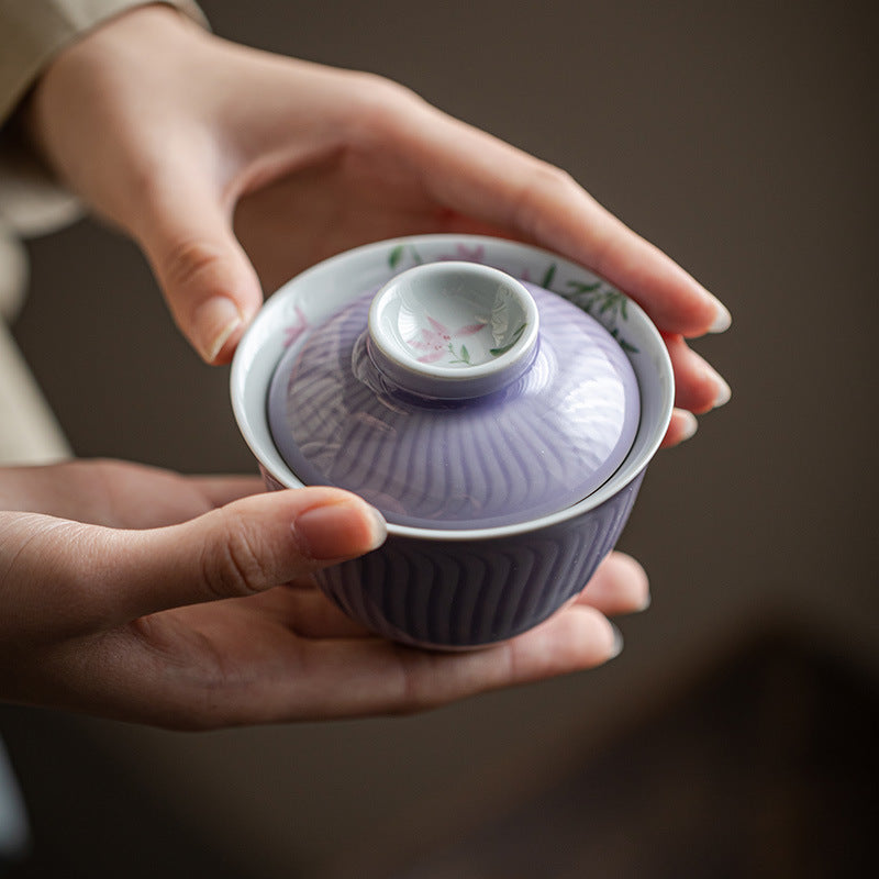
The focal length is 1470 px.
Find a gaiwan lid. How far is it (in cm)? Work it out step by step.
Pixel: (455, 400)
Edges: (270, 397), (640, 407)
Size in the image = √((640 - 270)² + (407 - 397)²) = 370 px
Physical size ≈ 7.8 cm
Distance = focal length · physical size / size in the image = 1470 · 7.8 / 370 = 31.0 cm
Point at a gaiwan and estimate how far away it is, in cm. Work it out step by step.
Pixel: (459, 424)
Edges: (285, 286), (611, 546)
Size in the image = √((611 - 285)² + (546 - 286)²) = 417 px
Physical size ≈ 8.9 cm
Distance = focal length · physical size / size in the image = 1470 · 8.9 / 417 = 31.4 cm
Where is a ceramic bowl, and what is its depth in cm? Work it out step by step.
Pixel: (465, 552)
Edges: (359, 248), (541, 621)
Size in the image = √((541 - 359)² + (621 - 248)²) = 415 px
Physical size ≈ 9.1 cm
Distance = focal length · physical size / size in the image = 1470 · 9.1 / 415 = 32.2 cm
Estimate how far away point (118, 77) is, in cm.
39.2
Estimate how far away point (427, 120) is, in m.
0.399
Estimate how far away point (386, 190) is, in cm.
41.4
